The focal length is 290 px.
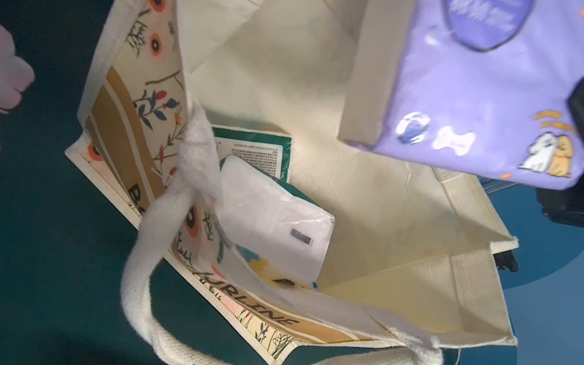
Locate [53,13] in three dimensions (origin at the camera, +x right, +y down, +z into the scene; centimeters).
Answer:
(-27.8, -18.2, 36.3)

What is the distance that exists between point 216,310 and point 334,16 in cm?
32.4

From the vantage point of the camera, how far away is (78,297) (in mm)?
285

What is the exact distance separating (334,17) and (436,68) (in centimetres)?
13.7

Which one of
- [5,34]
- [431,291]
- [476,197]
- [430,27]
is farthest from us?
[476,197]

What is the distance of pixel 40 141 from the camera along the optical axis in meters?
0.311

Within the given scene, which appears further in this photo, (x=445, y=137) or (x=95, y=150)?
(x=95, y=150)

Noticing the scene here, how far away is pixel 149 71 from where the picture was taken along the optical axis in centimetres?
15.4

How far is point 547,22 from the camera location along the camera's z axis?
0.436 feet

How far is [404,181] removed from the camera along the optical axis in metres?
0.317

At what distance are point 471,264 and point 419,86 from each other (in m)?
0.169

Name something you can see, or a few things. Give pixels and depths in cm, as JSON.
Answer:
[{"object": "purple tissue pack", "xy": [484, 80], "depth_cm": 13.3}, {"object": "bag", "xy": [326, 58], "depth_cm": 27.0}]

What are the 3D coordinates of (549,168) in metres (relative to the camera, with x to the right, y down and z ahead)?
(0.134, -0.006, 0.156)

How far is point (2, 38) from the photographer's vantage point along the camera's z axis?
0.150 metres

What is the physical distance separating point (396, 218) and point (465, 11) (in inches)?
9.10

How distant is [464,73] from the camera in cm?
13.0

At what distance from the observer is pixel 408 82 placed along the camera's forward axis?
0.127 metres

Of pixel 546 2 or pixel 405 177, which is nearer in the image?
pixel 546 2
